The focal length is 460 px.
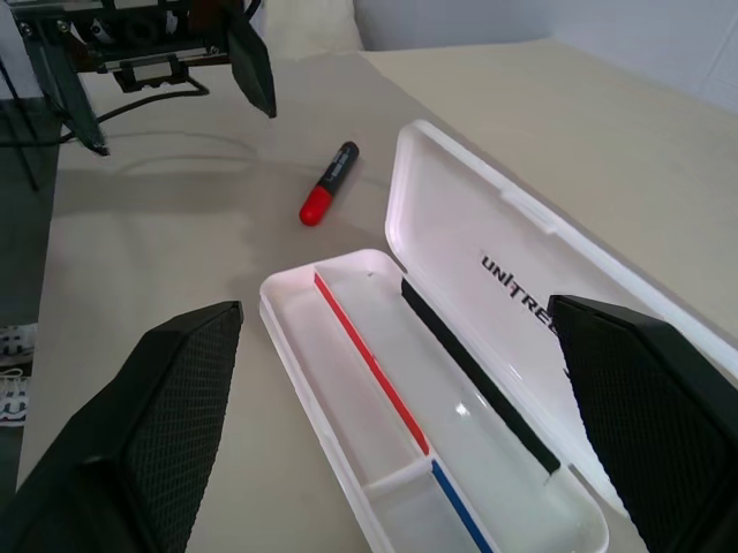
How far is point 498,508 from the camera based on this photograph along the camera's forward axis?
8.53 inches

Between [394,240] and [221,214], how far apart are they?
0.469 feet

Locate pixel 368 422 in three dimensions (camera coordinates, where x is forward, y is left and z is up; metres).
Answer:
(0.245, -0.003, -0.079)

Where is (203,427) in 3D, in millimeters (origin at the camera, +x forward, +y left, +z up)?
(77, 27, -26)

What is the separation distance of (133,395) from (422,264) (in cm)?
25.3

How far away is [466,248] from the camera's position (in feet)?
0.835

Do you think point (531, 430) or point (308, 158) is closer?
point (531, 430)

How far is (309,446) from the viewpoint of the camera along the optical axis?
0.226 meters

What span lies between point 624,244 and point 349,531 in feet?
1.083

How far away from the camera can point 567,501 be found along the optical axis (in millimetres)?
217

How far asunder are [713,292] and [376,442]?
0.298 metres

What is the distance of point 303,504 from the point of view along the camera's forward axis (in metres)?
0.206

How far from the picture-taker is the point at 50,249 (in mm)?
323

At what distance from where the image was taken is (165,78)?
23.8 cm

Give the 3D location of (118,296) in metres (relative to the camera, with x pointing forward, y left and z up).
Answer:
(0.289, 0.157, -0.013)

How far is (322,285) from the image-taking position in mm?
304

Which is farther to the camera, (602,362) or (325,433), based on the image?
(325,433)

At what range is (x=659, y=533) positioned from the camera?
2.57 inches

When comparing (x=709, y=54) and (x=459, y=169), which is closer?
(x=459, y=169)

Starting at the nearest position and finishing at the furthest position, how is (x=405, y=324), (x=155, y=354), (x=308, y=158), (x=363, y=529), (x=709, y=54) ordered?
(x=155, y=354), (x=363, y=529), (x=405, y=324), (x=308, y=158), (x=709, y=54)

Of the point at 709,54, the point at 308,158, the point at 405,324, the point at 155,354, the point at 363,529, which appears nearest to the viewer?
the point at 155,354

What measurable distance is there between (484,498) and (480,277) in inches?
4.41

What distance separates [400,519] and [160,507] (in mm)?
175
